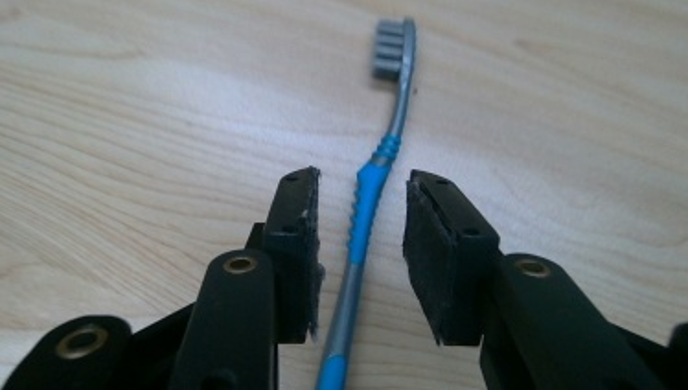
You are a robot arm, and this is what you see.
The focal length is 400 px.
hey which is further back, point [363, 103] or the toothbrush seen at [365, 210] Answer: Point [363, 103].
In terms of distance from the camera, does point [91, 300] exceed point [653, 37]? Answer: No.
If I'm looking through this camera, how far away is point [120, 249]? Answer: About 0.150 meters.
Give the depth of point [0, 173] relative to the camera. Answer: About 0.156 meters.
How far apart are point [120, 249] and the toothbrush seen at [365, 210] in real space, point to point? Answer: About 0.094 meters.
I need to know if point [517, 153] is closer than 0.1 meters to the camera. Answer: No.
What's the camera depth reading for point [510, 153]? Answer: About 0.163 meters.
